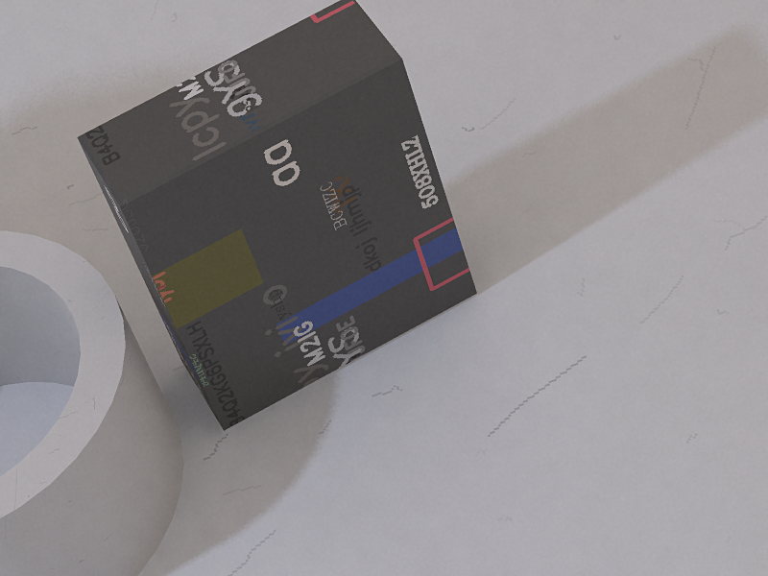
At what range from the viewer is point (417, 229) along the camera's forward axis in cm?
62.4

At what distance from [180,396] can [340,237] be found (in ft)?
0.226

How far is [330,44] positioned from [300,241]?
0.049 meters

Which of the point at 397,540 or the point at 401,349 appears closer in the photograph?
the point at 397,540

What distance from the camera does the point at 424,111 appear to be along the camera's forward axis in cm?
69.7

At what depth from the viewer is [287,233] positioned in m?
0.605

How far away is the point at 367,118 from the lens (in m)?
0.593

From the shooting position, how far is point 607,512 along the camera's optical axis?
23.44 inches

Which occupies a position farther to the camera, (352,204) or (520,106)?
(520,106)

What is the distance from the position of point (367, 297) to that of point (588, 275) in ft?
0.192

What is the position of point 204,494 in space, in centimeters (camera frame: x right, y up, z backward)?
(-4.5, -5.2, -62.7)

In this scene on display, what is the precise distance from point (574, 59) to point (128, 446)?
0.181m

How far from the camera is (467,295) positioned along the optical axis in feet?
2.123

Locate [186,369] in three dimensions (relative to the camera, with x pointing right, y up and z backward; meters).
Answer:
(-0.051, -0.021, -0.654)

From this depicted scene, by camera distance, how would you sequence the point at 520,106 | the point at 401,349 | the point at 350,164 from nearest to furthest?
1. the point at 350,164
2. the point at 401,349
3. the point at 520,106

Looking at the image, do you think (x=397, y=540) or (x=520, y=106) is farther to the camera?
(x=520, y=106)

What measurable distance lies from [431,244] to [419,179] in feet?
0.075

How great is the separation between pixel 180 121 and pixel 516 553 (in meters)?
0.129

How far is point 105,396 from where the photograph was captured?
0.591m

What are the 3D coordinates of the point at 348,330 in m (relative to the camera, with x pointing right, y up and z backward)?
(-0.009, -0.011, -0.636)

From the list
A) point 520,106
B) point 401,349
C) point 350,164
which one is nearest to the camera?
point 350,164

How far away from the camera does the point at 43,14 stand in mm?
763

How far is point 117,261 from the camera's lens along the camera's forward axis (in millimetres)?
688
